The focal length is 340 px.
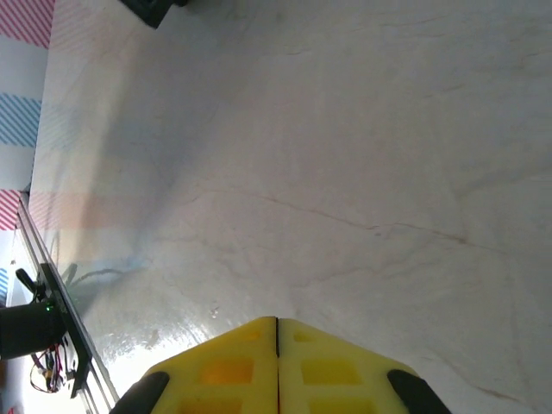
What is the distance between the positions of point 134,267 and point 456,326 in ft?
0.87

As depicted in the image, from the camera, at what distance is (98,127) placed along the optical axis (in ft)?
1.22

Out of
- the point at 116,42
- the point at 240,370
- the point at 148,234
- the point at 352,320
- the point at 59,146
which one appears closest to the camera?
the point at 240,370

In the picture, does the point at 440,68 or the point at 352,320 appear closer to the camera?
the point at 440,68

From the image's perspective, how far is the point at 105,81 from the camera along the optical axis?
0.36 m

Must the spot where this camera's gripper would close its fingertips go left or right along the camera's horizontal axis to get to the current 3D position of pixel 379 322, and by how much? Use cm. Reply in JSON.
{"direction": "right", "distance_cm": 4.6}

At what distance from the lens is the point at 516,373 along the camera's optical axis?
114mm

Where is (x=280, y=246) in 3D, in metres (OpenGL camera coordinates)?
(0.005, -0.021, -0.188)

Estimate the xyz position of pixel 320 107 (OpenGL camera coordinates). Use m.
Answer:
(0.024, 0.051, -0.171)

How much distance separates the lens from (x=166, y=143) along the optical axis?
272 mm

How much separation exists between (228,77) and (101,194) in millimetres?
223

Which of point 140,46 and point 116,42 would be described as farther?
point 116,42

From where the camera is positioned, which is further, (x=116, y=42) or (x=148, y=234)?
(x=116, y=42)

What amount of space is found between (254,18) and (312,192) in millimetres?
116

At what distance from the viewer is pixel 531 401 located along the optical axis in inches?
4.39

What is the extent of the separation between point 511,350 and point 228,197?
0.16 m

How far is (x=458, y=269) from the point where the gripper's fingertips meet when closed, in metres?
0.08

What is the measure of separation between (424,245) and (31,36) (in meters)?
0.67

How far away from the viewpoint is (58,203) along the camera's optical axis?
1.540 feet

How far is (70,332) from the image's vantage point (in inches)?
15.87

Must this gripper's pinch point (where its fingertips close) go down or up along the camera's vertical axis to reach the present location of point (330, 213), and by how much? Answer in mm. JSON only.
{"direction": "up", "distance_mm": 33}

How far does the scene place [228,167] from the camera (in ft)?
0.72

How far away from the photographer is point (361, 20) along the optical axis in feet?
0.51

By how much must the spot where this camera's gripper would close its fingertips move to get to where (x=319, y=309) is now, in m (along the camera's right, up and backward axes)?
(0.022, -0.015, -0.077)

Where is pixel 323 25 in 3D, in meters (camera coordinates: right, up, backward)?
(0.026, 0.093, -0.171)

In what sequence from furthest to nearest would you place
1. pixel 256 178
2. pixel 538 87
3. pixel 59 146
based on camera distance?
pixel 59 146
pixel 256 178
pixel 538 87

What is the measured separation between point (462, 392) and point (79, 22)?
0.53m
